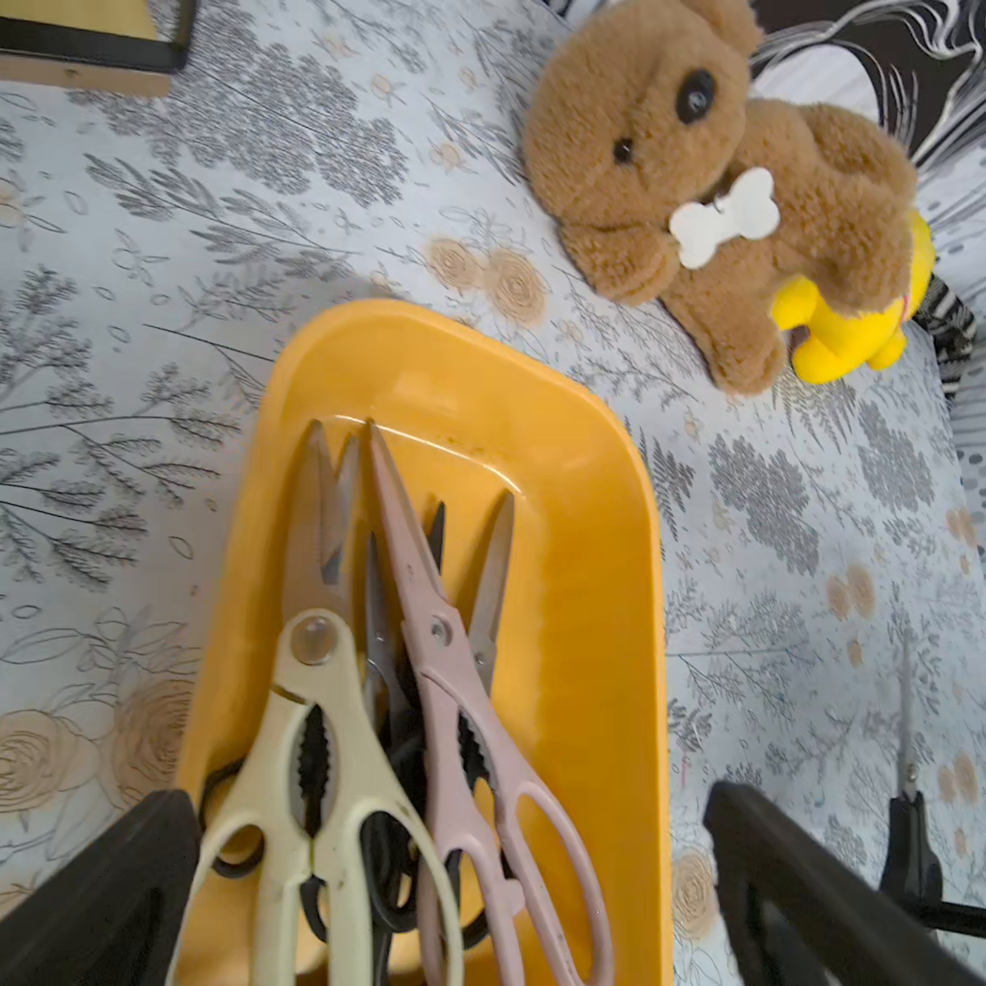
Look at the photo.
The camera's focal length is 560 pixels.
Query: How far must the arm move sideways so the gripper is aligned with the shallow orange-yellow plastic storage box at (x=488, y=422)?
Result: Right 2.2 centimetres
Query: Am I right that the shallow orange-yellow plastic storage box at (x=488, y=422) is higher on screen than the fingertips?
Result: Yes
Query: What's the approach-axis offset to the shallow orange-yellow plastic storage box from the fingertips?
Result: 17.1 centimetres
